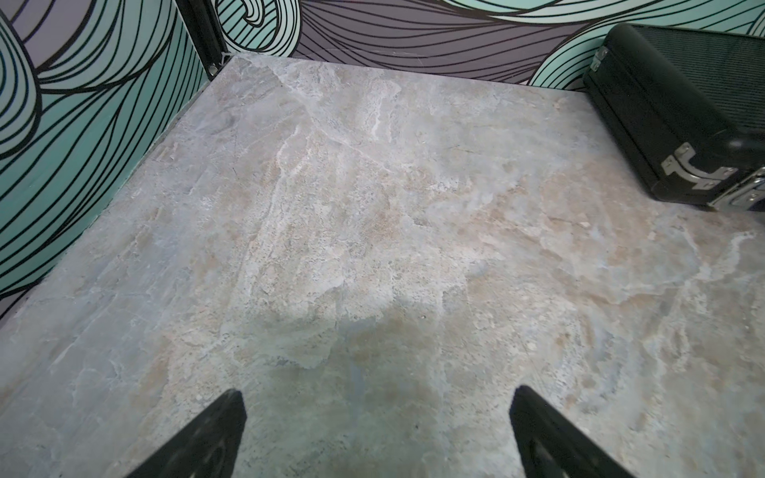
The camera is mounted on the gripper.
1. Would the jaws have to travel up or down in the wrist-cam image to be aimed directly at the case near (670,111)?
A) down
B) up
B) up
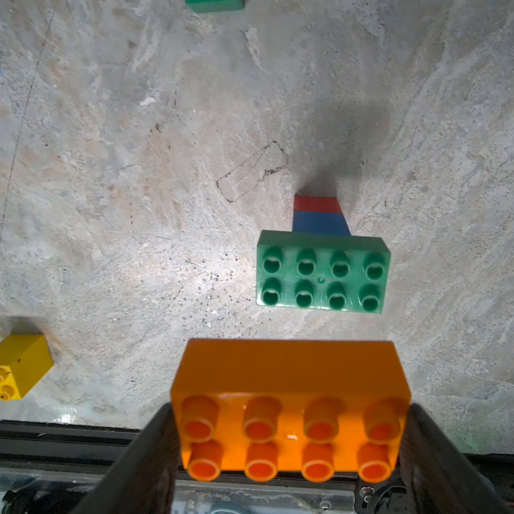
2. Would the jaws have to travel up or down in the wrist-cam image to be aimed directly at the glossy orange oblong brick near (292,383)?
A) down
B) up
B) up
